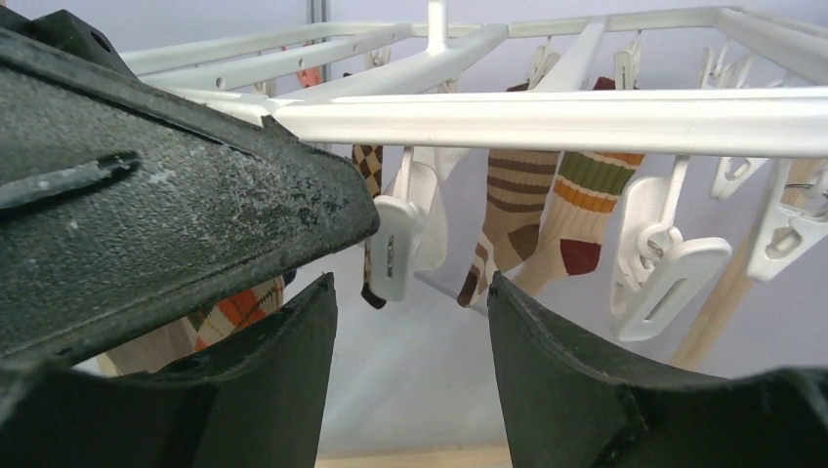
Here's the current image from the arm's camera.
[request] If the arm must grab whichever item is horizontally nearer the right edge of the image, which does it take, the empty clip @ (x=396, y=244) or the rail @ (x=586, y=117)?
[reply] The rail
[request] If the image were rotated 90 degrees clockwise, would the empty clip @ (x=396, y=244) be below or above the rail @ (x=586, y=117)?
[reply] Above
[request] Treating the image as a 2D array with row 0 at the bottom, is the rail @ (x=586, y=117) in a higher-numbered row than the empty clip @ (x=396, y=244)?
[reply] Yes
